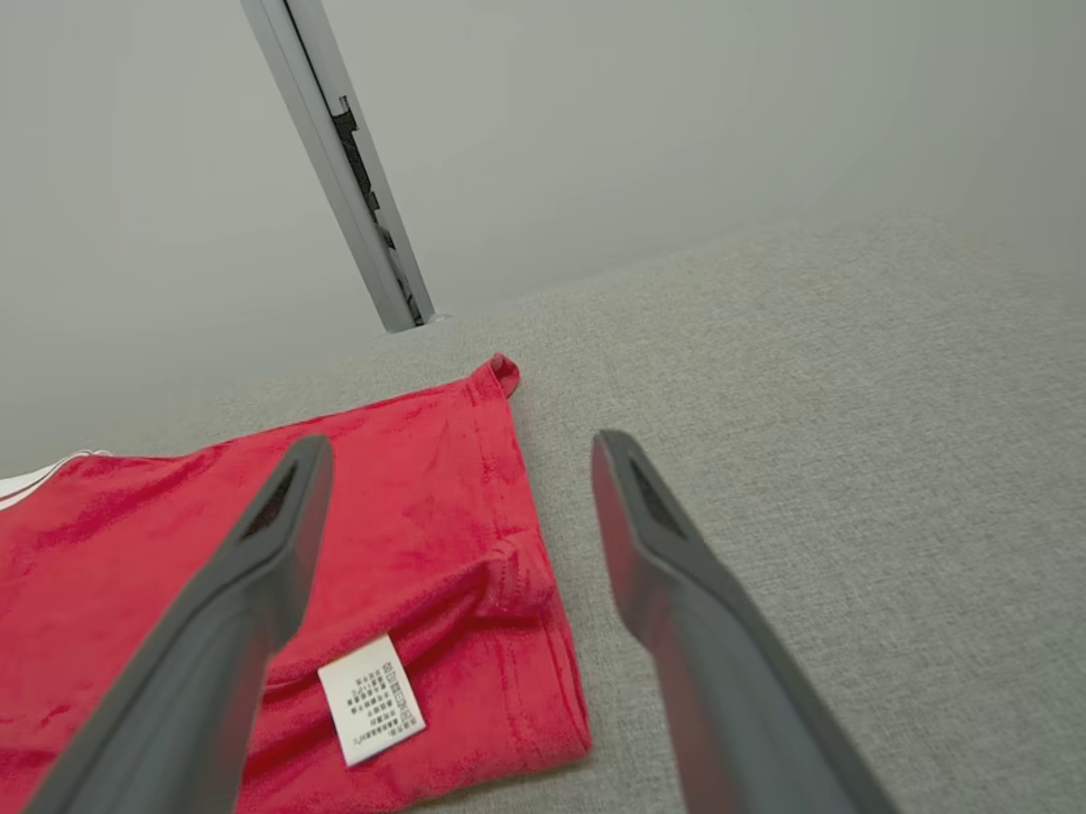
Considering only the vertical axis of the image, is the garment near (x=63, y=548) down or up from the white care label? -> up
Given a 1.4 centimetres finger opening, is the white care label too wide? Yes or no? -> Yes
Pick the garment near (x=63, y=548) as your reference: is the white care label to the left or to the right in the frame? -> right
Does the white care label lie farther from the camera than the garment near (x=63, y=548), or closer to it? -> closer
